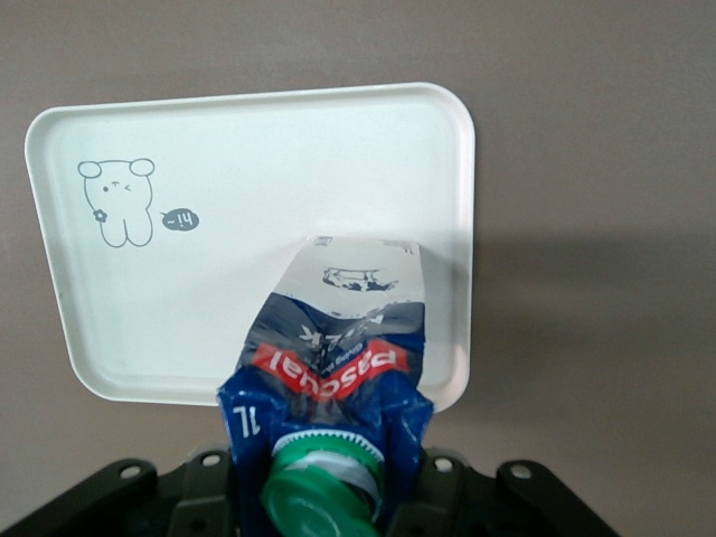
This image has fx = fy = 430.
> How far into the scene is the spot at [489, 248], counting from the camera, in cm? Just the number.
28.4
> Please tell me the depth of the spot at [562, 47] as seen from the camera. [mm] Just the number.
251
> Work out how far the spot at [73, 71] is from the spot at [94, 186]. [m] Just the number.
0.078
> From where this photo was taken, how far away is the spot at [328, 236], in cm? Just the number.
28.4
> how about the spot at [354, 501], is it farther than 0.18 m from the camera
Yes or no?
No
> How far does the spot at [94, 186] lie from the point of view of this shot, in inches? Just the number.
12.0
